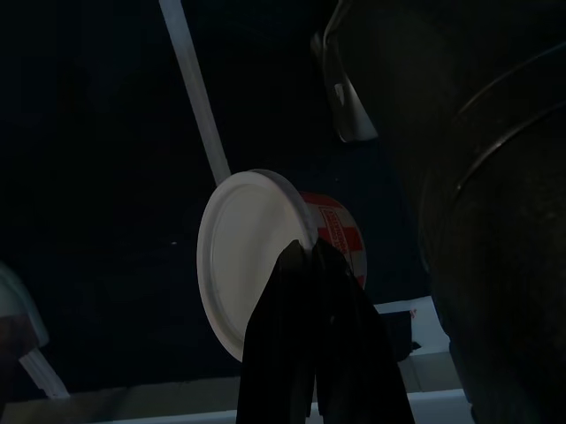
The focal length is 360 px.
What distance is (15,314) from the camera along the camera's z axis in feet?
2.025

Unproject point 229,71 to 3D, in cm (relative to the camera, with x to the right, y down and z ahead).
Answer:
(-7.2, -17.8, 45.4)

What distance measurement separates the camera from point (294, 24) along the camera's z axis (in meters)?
0.424

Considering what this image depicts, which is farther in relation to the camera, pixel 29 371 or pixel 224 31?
pixel 29 371

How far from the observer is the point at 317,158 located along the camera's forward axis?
18.99 inches

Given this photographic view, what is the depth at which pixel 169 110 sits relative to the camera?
48.2 centimetres

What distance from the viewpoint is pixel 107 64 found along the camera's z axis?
46.4 centimetres

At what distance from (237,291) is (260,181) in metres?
0.055

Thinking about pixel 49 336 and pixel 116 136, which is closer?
pixel 116 136

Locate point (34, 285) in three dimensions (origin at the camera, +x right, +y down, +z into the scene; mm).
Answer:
(-441, 128, 622)

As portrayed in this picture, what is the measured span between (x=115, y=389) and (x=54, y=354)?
0.137 m

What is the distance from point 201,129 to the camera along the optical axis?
0.486m

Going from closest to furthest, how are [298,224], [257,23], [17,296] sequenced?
1. [298,224]
2. [257,23]
3. [17,296]

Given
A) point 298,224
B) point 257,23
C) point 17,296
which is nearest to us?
point 298,224

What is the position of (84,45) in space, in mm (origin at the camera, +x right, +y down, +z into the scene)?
(-260, -215, 457)

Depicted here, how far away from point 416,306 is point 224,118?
1.403 feet

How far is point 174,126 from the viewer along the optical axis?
1.604 feet

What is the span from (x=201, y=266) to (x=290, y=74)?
34.7 cm

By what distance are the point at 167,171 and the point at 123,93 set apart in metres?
0.118

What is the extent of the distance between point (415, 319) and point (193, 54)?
1.745ft

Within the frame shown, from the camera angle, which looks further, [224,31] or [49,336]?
[49,336]

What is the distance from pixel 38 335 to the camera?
65.1 centimetres

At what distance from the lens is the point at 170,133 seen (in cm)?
49.4
